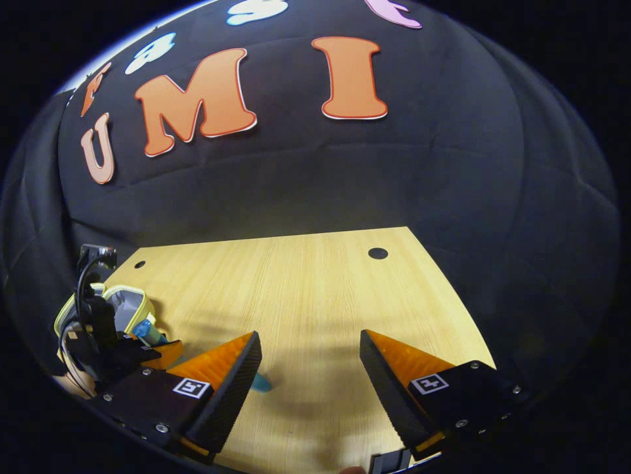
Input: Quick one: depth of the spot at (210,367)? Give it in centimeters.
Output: 8.7
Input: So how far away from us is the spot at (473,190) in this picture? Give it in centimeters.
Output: 52.1
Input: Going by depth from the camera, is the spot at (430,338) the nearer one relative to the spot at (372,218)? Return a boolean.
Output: true
